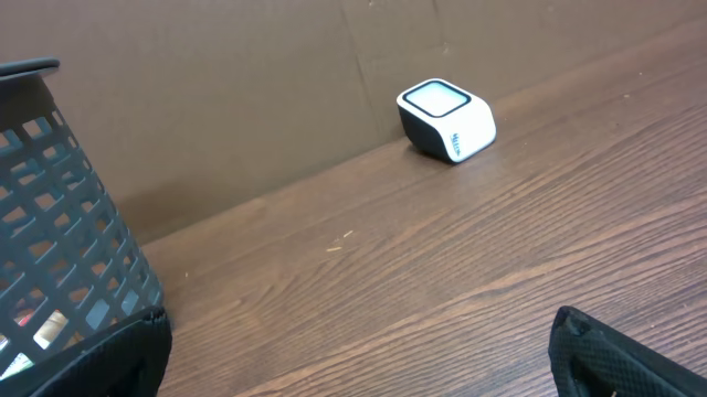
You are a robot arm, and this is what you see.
From where this photo was taken, how far away is point (382, 18)? Answer: 55.5 cm
Which is closest to the camera between point (329, 253) and point (468, 281)? Answer: point (468, 281)
Which lies at a shorter distance from the camera: point (177, 36) or point (654, 162)? Answer: point (654, 162)
Range to point (452, 117)? Answer: 47.9 cm
If I'm looking through this camera, how far away is point (399, 215)? Answer: 43.8 cm
How far is point (468, 281) to point (329, 253)? Answer: 16.8 cm
